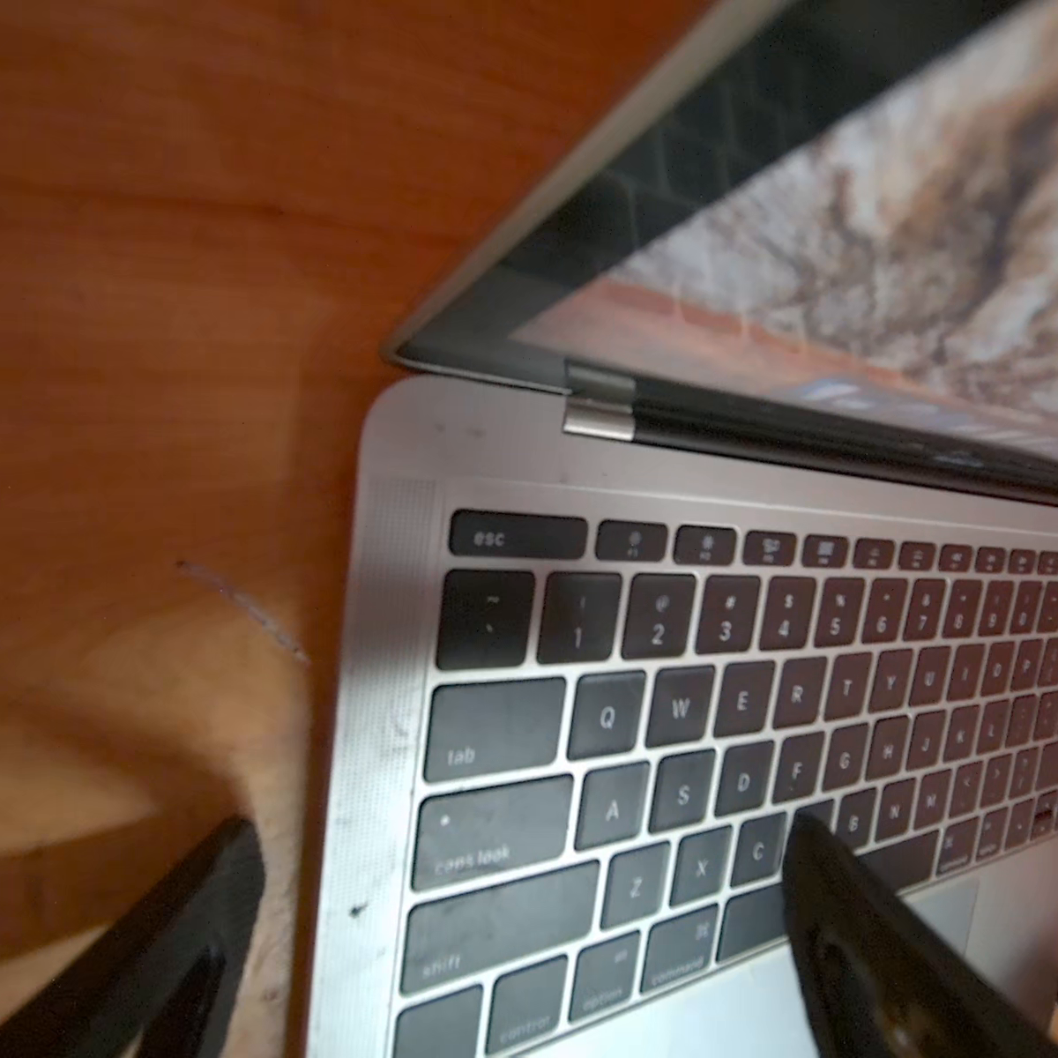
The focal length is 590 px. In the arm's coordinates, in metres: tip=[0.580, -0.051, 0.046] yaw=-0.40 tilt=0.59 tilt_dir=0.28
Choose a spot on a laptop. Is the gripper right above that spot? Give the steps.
Laptop: pixel (751, 453)
Where the gripper would land: (478, 804)
Gap right in the image ≈ 0.063 m
Gap up in the image ≈ 0.058 m
Image right, in the arm's axes = (cos(yaw), sin(yaw)) = (cos(-0.40), sin(-0.40)) = (0.921, -0.389)
Image up, in the arm's axes = (-sin(yaw), cos(yaw)) = (0.389, 0.921)
Move = gap right × image right + gap up × image up = 0.063 × (0.921, -0.389) + 0.058 × (0.389, 0.921) = (0.081, 0.029) m
Goal = tip + move = (0.580, -0.051) + (0.081, 0.029) = (0.661, -0.022) m
Distance to move = √(0.081² + 0.029²) = 0.086 m
Lined up (within 0.02 m)? 0.086 ≥ 0.02, so no
